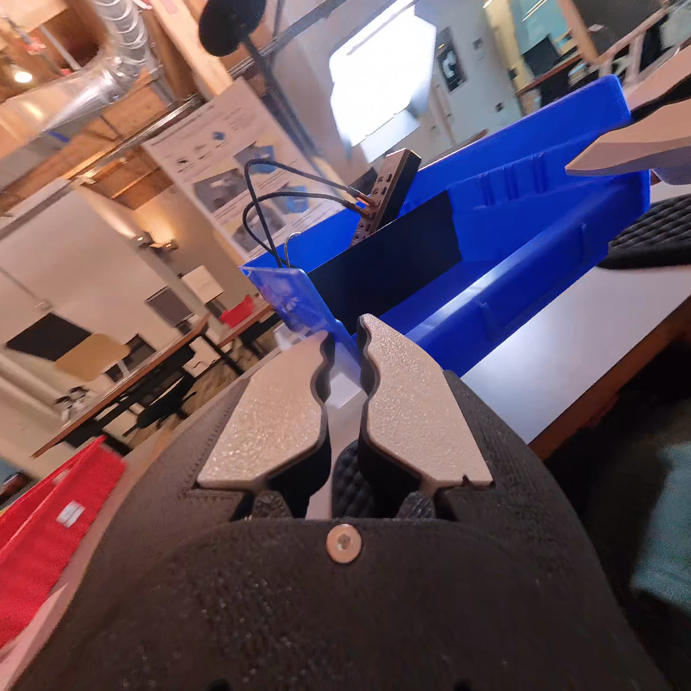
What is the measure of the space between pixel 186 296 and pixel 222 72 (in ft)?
10.074

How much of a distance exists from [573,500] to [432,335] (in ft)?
0.751

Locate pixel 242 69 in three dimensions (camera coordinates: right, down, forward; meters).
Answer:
(-1.330, -3.545, 3.726)

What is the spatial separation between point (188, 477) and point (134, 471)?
2.808 feet

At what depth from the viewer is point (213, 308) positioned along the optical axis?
15.187ft

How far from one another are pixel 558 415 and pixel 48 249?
5544 millimetres

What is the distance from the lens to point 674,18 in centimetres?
301.8

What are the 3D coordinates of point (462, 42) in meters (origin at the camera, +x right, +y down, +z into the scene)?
(1.883, -4.868, 4.660)

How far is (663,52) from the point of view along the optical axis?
2615mm

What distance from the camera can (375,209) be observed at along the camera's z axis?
0.315 meters

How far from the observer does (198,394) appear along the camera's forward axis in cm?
404.6

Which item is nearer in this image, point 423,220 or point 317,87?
point 423,220

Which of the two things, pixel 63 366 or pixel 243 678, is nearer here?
pixel 243 678

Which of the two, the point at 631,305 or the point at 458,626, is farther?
the point at 631,305

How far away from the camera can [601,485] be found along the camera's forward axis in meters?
0.240

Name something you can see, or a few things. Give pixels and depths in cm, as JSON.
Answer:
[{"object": "poster board", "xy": [224, 168], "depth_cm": 68.2}, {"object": "white table", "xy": [560, 355], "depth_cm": 30.1}, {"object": "black usb hub", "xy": [392, 179], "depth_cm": 30.1}, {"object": "blue plastic bin", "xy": [523, 231], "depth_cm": 23.8}, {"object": "red bin", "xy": [48, 523], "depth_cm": 54.2}, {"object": "black divider", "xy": [381, 261], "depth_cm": 26.4}]

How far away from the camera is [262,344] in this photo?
416.8 centimetres

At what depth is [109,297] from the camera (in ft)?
13.445
